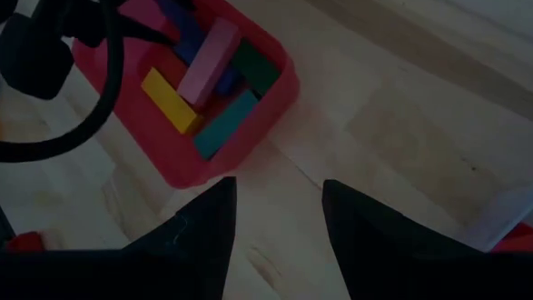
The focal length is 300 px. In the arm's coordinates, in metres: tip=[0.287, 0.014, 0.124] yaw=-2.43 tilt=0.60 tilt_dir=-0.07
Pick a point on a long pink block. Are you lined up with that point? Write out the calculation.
Long pink block: at (209, 65)
Where the gripper would land if it went straight down: (344, 170)
Gap right in the picture ≈ -0.104 m
Gap up in the picture ≈ 0.086 m
Picture right, in the arm's axes = (cos(yaw), sin(yaw)) = (cos(-2.43), sin(-2.43)) = (-0.757, -0.653)
Picture up, in the arm's axes = (-sin(yaw), cos(yaw)) = (0.653, -0.757)
Move = gap right × picture right + gap up × picture up = -0.104 × (-0.757, -0.653) + 0.086 × (0.653, -0.757) = (0.135, 0.003) m
Goal = tip + move = (0.287, 0.014) + (0.135, 0.003) = (0.422, 0.017) m
Distance to move = √(0.135² + 0.003²) = 0.135 m
Lined up (within 0.02 m)? 0.135 ≥ 0.02, so no
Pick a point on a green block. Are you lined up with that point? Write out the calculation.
Green block: at (211, 139)
Where the gripper would land if it went straight down: (344, 170)
Gap right in the picture ≈ -0.111 m
Gap up in the picture ≈ 0.024 m
Picture right, in the arm's axes = (cos(yaw), sin(yaw)) = (cos(-2.43), sin(-2.43)) = (-0.757, -0.653)
Picture up, in the arm's axes = (-sin(yaw), cos(yaw)) = (0.653, -0.757)
Move = gap right × picture right + gap up × picture up = -0.111 × (-0.757, -0.653) + 0.024 × (0.653, -0.757) = (0.100, 0.054) m
Goal = tip + move = (0.287, 0.014) + (0.100, 0.054) = (0.387, 0.068) m
Distance to move = √(0.100² + 0.054²) = 0.114 m
Lined up (within 0.02 m)? 0.114 ≥ 0.02, so no
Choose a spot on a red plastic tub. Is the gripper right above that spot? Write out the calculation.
Red plastic tub: at (186, 171)
Where the gripper would land if it went straight down: (344, 170)
Gap right in the picture ≈ -0.123 m
Gap up in the picture ≈ -0.003 m
Picture right, in the arm's axes = (cos(yaw), sin(yaw)) = (cos(-2.43), sin(-2.43)) = (-0.757, -0.653)
Picture up, in the arm's axes = (-sin(yaw), cos(yaw)) = (0.653, -0.757)
Move = gap right × picture right + gap up × picture up = -0.123 × (-0.757, -0.653) + (-0.003) × (0.653, -0.757) = (0.091, 0.083) m
Goal = tip + move = (0.287, 0.014) + (0.091, 0.083) = (0.378, 0.097) m
Distance to move = √(0.091² + 0.083²) = 0.123 m
Lined up (within 0.02 m)? 0.123 ≥ 0.02, so no
